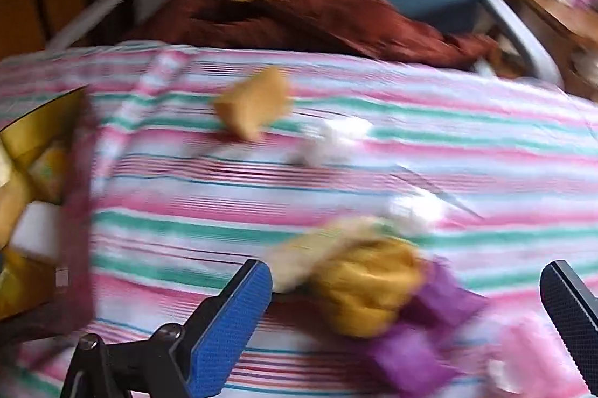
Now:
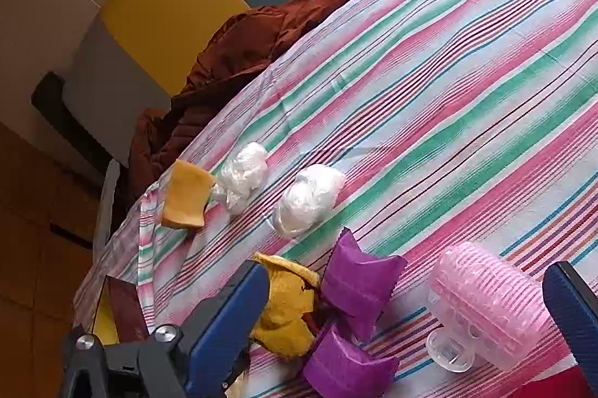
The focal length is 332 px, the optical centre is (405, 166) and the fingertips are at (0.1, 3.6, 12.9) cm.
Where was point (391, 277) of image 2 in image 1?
[480, 309]
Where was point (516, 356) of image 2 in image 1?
[548, 392]
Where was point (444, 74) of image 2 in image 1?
[533, 195]
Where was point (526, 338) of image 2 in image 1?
[560, 382]
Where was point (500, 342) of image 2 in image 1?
[543, 380]
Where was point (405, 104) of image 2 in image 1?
[499, 194]
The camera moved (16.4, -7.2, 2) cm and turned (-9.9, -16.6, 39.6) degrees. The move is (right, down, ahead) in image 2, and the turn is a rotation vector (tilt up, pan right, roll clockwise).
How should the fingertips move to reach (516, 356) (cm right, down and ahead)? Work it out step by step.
Same point in image 1: (548, 392)
Lens distortion: too large to triangulate
Depth by eye ≈ 12.9 cm
Right of the camera ≈ 5.1 cm
Down from the camera ≈ 8.8 cm
From the fingertips = (right, down, depth) - fingertips = (5.1, 8.8, 12.9) - (0.1, 3.6, 12.9) = (5.0, 5.2, 0.0) cm
If I closed now, would that point be between the fingertips? no
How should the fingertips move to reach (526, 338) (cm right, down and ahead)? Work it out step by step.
Same point in image 1: (560, 382)
Lens distortion: too large to triangulate
Depth by eye ≈ 12.7 cm
Right of the camera ≈ 5.4 cm
Down from the camera ≈ 7.7 cm
From the fingertips = (right, down, depth) - fingertips = (5.4, 7.7, 12.7) - (0.1, 3.6, 12.9) = (5.3, 4.1, -0.2) cm
If I closed now, would that point be between the fingertips? no
